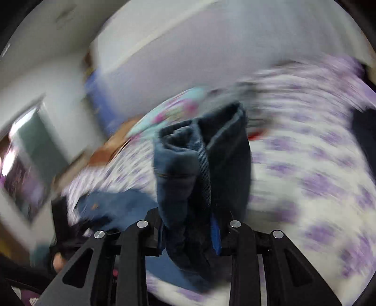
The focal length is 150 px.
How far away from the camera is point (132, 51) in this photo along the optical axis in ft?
2.742

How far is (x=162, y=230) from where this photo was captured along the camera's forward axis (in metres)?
0.080

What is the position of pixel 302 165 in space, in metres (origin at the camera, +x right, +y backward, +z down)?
(0.224, -0.221, 0.010)

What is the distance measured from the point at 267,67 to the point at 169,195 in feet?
2.776

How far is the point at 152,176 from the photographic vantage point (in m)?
0.431

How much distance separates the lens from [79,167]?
139.7 cm

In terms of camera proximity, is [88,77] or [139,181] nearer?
[139,181]

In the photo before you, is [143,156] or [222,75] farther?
[222,75]

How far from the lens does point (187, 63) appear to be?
796 mm

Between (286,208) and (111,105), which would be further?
(111,105)

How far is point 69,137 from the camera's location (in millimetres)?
1370

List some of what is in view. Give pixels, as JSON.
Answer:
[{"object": "bunched cuffs", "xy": [202, 170]}]

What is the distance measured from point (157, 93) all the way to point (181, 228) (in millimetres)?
1129

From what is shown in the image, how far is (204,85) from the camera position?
0.860 meters

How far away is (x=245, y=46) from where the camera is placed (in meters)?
0.570

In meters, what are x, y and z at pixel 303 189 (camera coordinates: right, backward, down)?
(0.193, -0.183, 0.050)

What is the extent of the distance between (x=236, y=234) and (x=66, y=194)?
1.072m

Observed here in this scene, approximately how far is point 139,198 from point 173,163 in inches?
11.60
